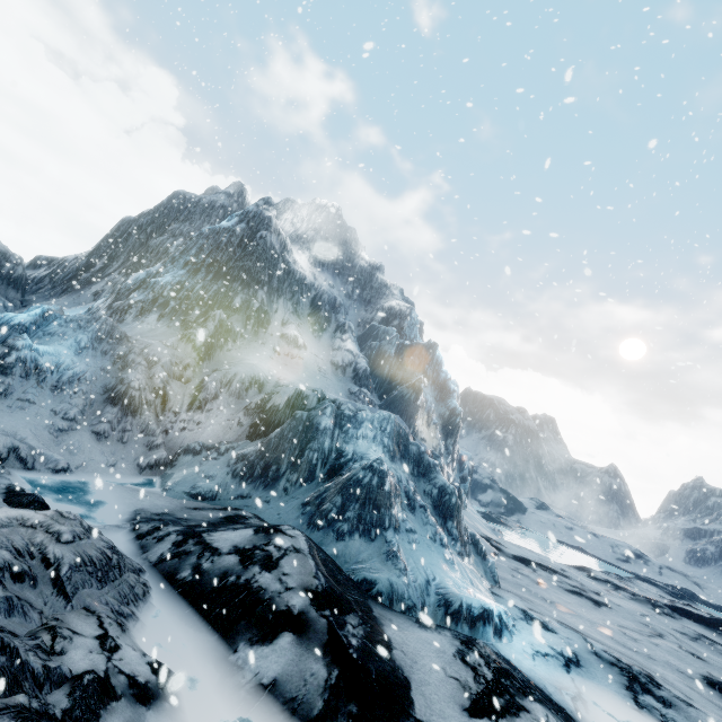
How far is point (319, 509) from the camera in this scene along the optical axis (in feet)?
38.7

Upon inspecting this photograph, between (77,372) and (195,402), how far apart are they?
4.19 metres

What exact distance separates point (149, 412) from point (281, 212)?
3432cm

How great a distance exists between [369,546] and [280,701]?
604cm

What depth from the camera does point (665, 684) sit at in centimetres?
1046

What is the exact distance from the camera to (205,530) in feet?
27.9

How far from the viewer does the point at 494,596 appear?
12789 millimetres

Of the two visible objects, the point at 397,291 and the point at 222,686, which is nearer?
the point at 222,686

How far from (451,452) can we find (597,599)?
15041mm

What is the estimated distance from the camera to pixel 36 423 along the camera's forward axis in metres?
11.0

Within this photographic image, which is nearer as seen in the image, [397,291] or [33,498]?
[33,498]

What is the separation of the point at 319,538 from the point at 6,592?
24.7 ft

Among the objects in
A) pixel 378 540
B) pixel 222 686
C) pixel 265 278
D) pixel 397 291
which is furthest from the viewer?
pixel 397 291

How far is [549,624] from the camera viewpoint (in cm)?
1180

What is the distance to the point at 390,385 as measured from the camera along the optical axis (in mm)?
31734

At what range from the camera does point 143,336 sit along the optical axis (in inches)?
832

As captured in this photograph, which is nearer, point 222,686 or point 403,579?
point 222,686

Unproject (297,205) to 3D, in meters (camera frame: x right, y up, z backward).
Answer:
(-7.66, 18.65, -43.41)

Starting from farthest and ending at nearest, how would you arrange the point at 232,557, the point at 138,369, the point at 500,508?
1. the point at 500,508
2. the point at 138,369
3. the point at 232,557

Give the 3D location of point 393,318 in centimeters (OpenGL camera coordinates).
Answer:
(336, 442, -3772)

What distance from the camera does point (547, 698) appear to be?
24.1ft

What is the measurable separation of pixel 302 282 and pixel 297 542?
27.2 metres

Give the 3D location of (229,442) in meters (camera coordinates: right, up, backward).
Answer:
(-5.45, -3.39, -14.97)
